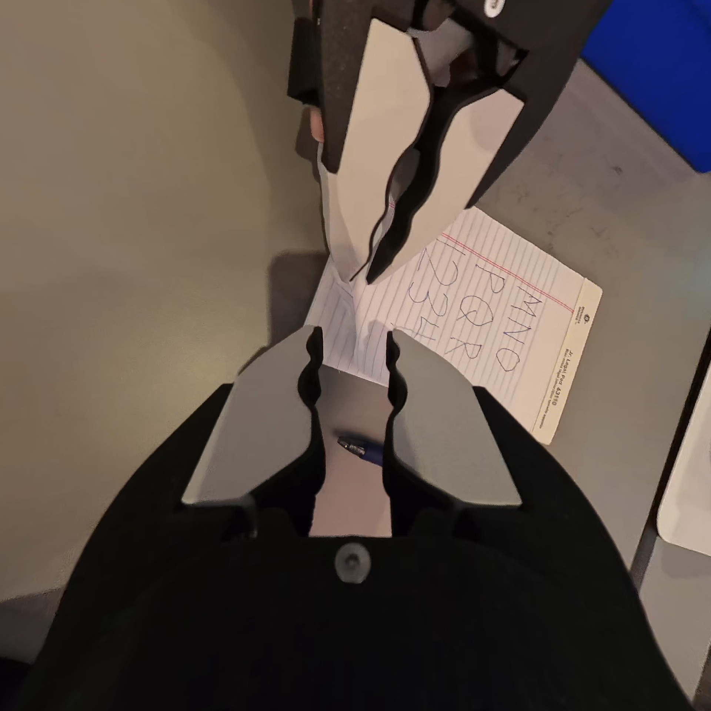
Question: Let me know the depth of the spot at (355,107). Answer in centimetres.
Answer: ~9.7 cm

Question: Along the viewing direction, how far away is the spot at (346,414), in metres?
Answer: ~0.181 m

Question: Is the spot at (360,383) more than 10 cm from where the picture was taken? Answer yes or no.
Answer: yes

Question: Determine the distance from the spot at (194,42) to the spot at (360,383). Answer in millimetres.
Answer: ~191 mm

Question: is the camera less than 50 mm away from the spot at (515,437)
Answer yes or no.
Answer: no

